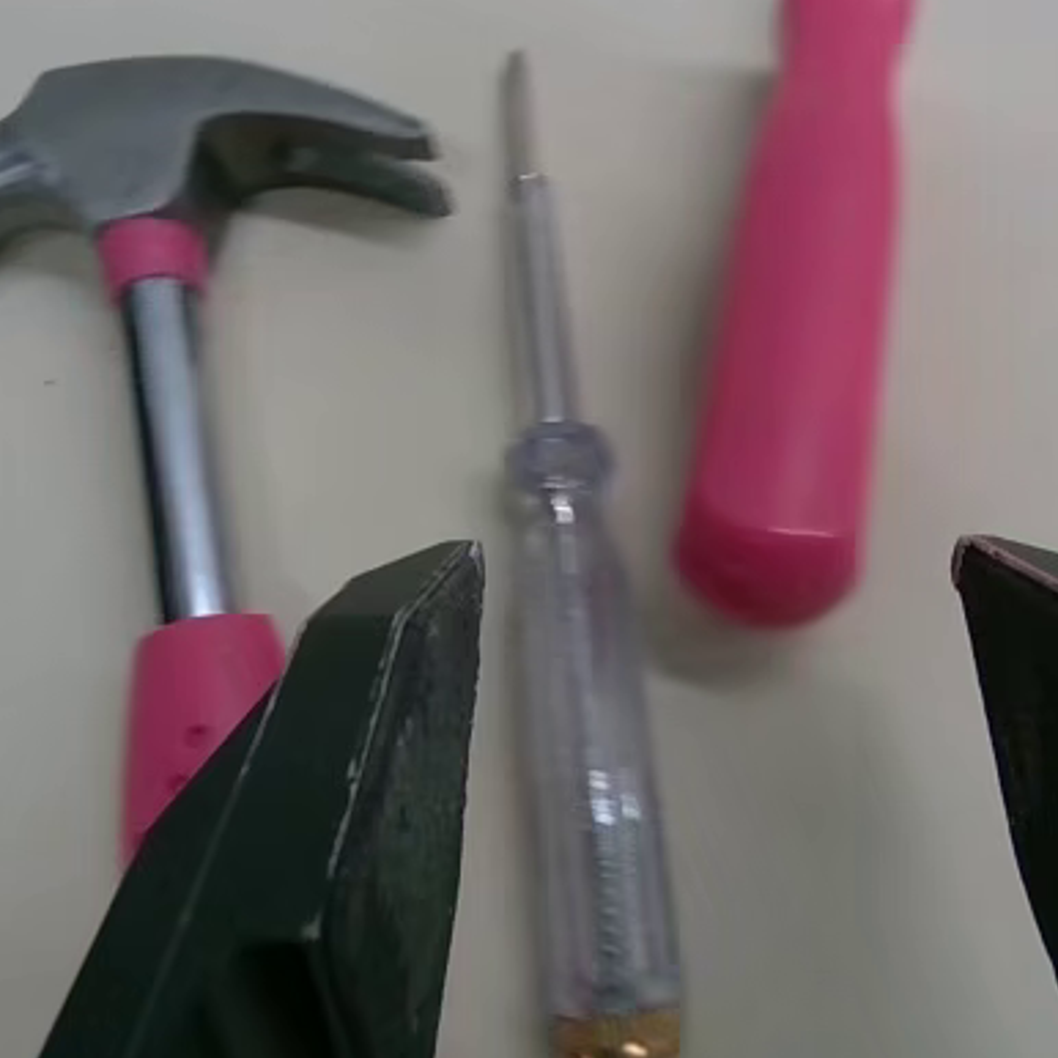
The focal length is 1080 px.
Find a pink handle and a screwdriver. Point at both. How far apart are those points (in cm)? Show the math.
Pink handle: pixel (768, 546), depth ~ 11.0 cm
Screwdriver: pixel (609, 944), depth ~ 10.9 cm
Offset across the image ~ 4.4 cm
Depth offset = 11.0 - 10.9 = 0.1 cm
Straight-line distance = sqrt(offset across the image**2 + depth offset**2) = sqrt(4.4**2 + 0.1**2) = 4.4 cm
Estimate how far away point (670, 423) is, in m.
0.13
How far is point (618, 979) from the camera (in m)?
0.11
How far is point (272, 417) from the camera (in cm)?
13.0
